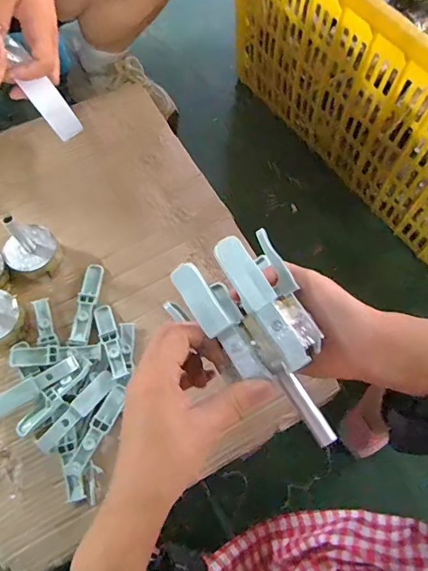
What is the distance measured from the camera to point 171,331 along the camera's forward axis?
0.991ft

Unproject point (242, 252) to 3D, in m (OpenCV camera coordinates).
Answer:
(0.019, -0.022, 0.301)

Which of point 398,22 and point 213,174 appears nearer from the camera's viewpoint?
point 398,22

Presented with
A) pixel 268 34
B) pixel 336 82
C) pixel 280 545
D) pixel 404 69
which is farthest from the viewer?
pixel 268 34

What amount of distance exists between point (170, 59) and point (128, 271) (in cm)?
86.5

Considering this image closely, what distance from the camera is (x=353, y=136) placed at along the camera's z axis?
839 millimetres

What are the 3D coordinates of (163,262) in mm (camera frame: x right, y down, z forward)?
(-64, -29, 567)

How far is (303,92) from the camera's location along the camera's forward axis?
0.880 metres

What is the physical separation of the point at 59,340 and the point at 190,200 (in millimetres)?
244

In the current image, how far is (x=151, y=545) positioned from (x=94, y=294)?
33.3cm

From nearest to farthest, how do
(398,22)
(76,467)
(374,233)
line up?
(76,467), (398,22), (374,233)

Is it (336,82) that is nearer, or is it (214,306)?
(214,306)

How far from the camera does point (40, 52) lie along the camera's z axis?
18.68 inches

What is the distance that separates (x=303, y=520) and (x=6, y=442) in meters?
0.346

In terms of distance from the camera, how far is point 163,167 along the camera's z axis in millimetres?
617

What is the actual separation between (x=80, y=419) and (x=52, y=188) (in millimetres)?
316

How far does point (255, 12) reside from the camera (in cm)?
86.6

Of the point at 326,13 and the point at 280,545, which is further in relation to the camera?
the point at 326,13

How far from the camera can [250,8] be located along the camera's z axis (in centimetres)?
87.4

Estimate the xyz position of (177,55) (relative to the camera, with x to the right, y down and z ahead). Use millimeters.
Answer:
(-99, -621, 1195)

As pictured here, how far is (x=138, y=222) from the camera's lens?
1.940 feet

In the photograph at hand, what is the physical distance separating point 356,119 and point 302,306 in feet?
1.982

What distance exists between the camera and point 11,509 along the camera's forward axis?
0.451 meters
